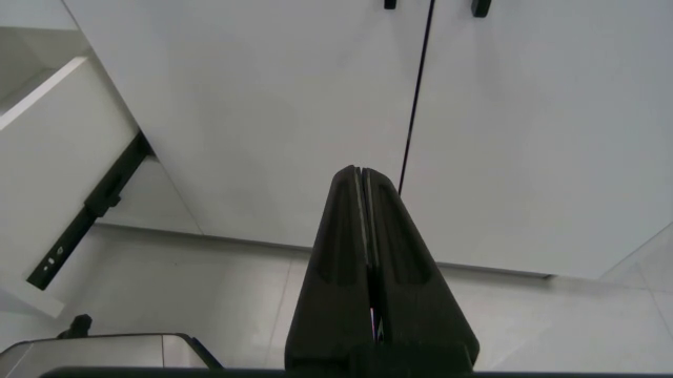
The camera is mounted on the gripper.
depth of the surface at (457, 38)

331 millimetres

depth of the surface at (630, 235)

503 millimetres

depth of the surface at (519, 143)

412 millimetres

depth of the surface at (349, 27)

346 millimetres

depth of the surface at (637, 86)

336 millimetres

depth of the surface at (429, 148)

446 millimetres

